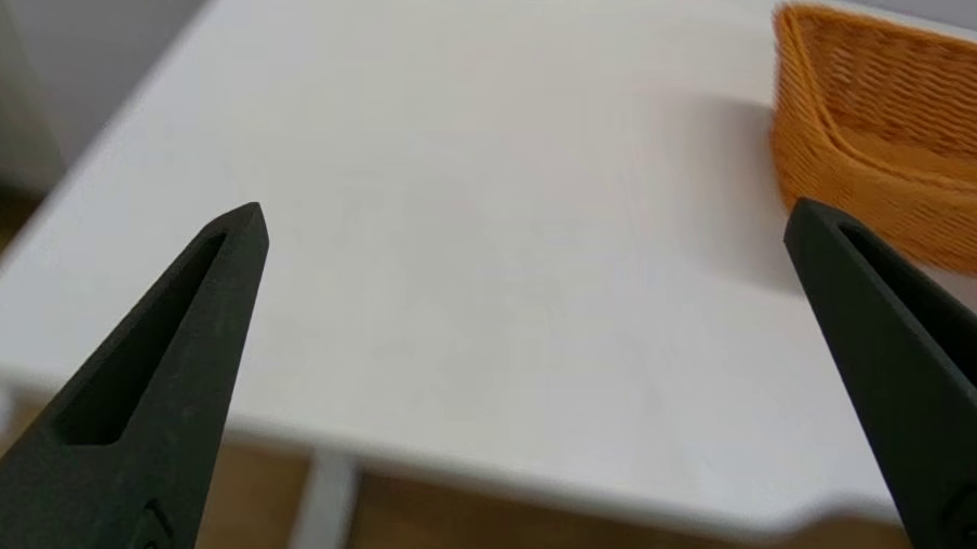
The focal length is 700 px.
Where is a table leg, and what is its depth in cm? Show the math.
Location: (319, 536)
Opposite edges: (291, 534), (343, 547)
Size in pixels = sqrt((343 - 291)^2 + (547 - 534)^2) = 54 px
Actual size ≈ 7.3 cm
Distance from the camera = focal length * actual size / size in pixels = 700 * 7.3 / 54 = 94.6 cm
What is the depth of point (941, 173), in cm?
54.7
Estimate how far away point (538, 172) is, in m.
0.467
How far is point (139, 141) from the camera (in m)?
0.416
